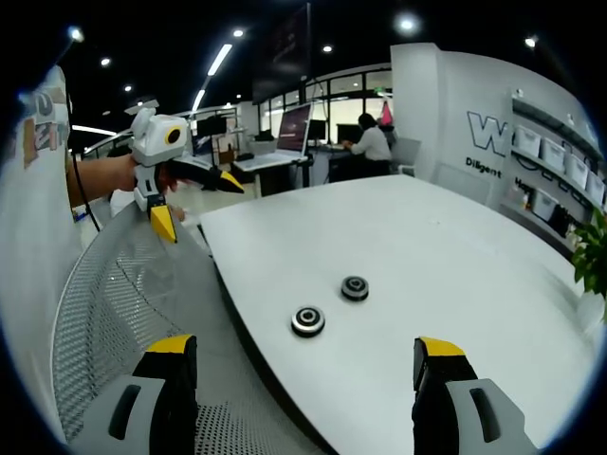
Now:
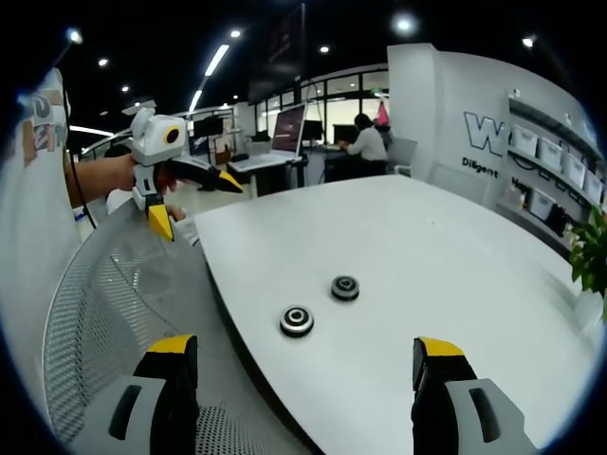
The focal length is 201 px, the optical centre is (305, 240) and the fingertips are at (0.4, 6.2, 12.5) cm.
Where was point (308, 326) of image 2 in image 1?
[319, 326]
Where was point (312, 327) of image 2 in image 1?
[323, 327]
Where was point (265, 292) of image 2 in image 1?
[274, 292]
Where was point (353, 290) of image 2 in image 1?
[362, 290]
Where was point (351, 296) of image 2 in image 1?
[361, 296]
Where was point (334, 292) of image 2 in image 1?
[344, 292]
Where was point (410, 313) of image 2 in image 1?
[416, 313]
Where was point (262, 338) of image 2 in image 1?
[273, 338]
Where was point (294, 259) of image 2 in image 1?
[302, 259]
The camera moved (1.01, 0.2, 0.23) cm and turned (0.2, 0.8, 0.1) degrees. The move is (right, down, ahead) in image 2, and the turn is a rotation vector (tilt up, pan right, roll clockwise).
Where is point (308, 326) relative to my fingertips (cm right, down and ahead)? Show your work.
Same point in image 1: (319, 326)
Lens distortion: small
Without the rotation = (319, 326) rotated by (-0.2, -0.8, -0.1) degrees = (316, 327)
Parallax in x = 316 − 308 = 8 px, too small to triangulate
Depth by eye ≈ 22.9 cm
Right of the camera ≈ 0.3 cm
Down from the camera ≈ 10.5 cm
Offset = (right, down, depth) − fingertips = (0.3, 10.5, 22.9) − (0.4, 6.2, 12.5) = (-0.1, 4.3, 10.4) cm
Would closing now pinch that exact spot? no
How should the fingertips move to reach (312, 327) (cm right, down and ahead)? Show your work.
Same point in image 1: (323, 327)
Lens distortion: small
Without the rotation = (323, 327) rotated by (-0.2, -0.8, -0.1) degrees = (320, 328)
Parallax in x = 320 − 312 = 8 px, too small to triangulate
Depth by eye ≈ 24.1 cm
Right of the camera ≈ 0.8 cm
Down from the camera ≈ 11.2 cm
Offset = (right, down, depth) − fingertips = (0.8, 11.2, 24.1) − (0.4, 6.2, 12.5) = (0.4, 5.0, 11.6) cm
Would closing now pinch that exact spot? no
